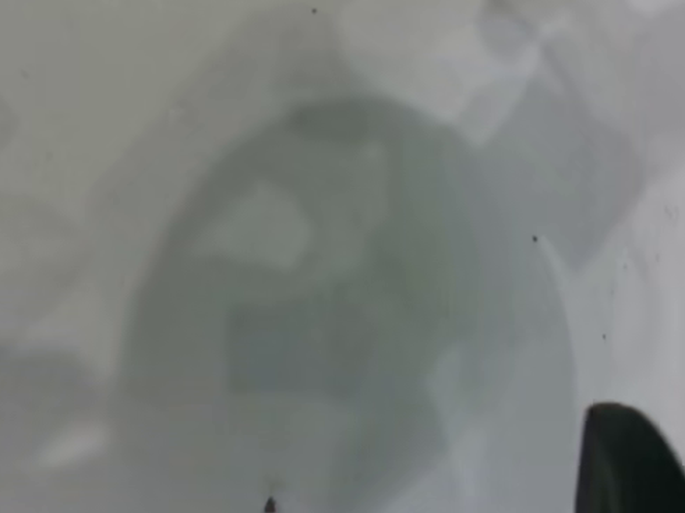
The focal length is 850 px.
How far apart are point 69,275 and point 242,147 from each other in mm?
67

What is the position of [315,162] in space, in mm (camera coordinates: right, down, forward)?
(-9, -31, 283)

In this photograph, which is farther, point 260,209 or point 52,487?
point 260,209

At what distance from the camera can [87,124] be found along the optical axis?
0.820 ft

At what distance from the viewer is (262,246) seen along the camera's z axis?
0.883ft

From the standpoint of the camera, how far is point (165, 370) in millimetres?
248

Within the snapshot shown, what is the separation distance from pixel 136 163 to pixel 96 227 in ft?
0.076

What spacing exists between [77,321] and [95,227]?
27mm

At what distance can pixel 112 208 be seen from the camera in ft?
0.819

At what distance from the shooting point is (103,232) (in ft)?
0.811

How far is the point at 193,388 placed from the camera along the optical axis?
25.1cm

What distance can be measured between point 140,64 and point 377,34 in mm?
86

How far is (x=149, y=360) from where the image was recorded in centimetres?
24.7

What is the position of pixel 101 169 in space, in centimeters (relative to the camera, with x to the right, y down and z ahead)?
(-7.0, -2.5, 25.0)

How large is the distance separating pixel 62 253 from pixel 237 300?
53 millimetres

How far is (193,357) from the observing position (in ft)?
0.830

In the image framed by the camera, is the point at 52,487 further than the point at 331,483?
No

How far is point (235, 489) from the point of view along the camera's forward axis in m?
0.252

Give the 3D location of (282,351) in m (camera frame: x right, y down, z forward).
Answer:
(-0.019, 0.030, 0.267)
